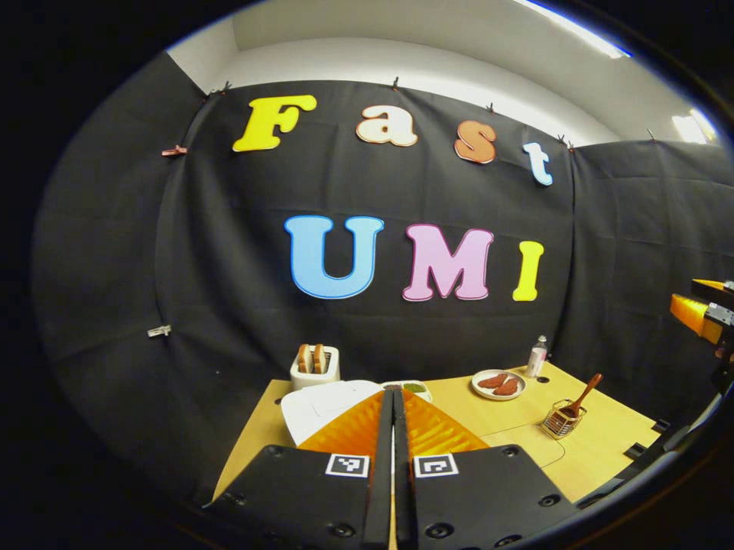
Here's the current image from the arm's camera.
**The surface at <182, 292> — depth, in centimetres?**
Around 73.4 cm

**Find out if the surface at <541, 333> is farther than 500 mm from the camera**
Yes

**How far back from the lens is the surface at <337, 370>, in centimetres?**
Around 66.2 cm

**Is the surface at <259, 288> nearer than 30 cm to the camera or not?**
No

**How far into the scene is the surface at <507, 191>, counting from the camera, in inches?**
Around 34.3 in

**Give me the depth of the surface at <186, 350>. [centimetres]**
Around 72.7 cm

